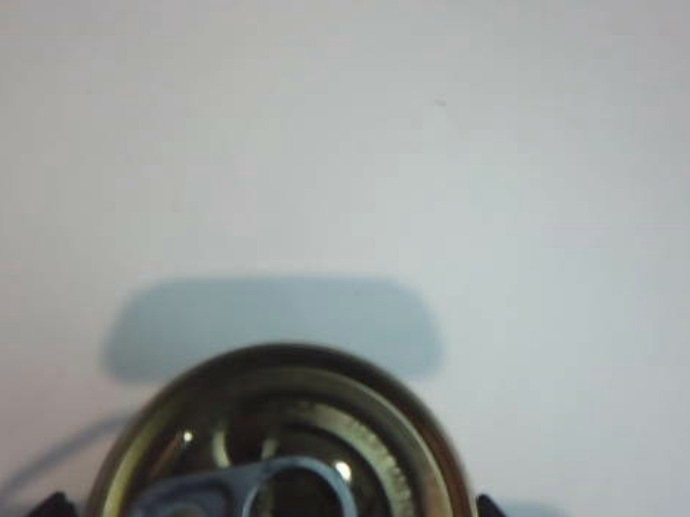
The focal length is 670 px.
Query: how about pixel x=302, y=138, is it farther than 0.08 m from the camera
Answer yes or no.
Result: yes
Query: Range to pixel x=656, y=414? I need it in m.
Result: 0.171 m
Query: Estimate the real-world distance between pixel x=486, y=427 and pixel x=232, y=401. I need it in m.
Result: 0.093 m
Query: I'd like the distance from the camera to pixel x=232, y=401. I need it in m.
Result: 0.095 m
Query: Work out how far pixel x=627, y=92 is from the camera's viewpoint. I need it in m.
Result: 0.205 m
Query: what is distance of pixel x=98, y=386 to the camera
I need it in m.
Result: 0.171 m
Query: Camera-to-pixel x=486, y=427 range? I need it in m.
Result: 0.168 m
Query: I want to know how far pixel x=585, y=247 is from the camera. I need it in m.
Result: 0.187 m
